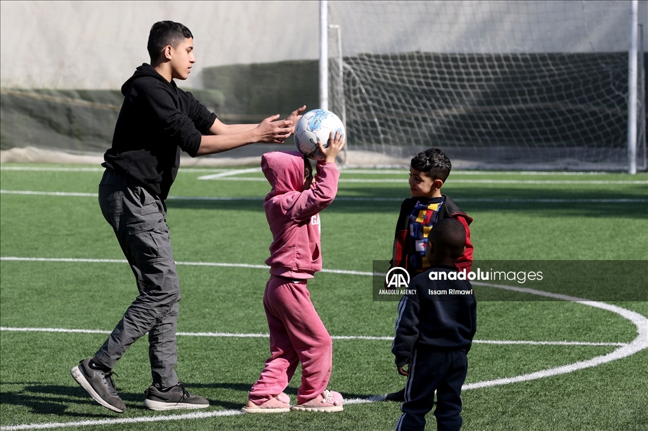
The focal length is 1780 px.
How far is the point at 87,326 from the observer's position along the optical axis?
38.6 feet

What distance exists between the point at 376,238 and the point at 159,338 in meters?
10.7

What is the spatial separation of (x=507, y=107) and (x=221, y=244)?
2072 cm

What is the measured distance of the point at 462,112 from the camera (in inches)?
1523

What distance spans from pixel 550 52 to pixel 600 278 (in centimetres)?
2342

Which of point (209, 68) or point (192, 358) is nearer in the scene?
point (192, 358)

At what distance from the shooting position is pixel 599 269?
14.9m

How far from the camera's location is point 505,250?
1722 cm

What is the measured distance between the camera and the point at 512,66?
125ft

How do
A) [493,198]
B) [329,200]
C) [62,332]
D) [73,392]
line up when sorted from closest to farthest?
1. [329,200]
2. [73,392]
3. [62,332]
4. [493,198]

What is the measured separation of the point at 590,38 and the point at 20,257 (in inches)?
849

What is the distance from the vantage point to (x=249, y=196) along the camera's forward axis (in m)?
27.6

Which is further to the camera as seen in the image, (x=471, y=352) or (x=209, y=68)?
(x=209, y=68)

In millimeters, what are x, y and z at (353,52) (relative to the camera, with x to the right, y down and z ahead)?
(644, -3559, 38906)

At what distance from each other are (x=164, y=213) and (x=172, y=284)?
0.38m

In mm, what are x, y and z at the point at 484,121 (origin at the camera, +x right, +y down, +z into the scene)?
(3486, -2035, 38625)

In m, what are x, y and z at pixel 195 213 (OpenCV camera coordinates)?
(-1.68, -0.02, 23.31)

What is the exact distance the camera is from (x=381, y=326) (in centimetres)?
1151

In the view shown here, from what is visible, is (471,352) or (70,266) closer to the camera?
(471,352)

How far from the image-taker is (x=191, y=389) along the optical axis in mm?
9039

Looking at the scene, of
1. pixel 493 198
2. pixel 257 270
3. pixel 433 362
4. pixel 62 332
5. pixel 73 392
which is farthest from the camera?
pixel 493 198

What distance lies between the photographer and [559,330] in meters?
11.1

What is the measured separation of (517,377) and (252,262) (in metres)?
7.60
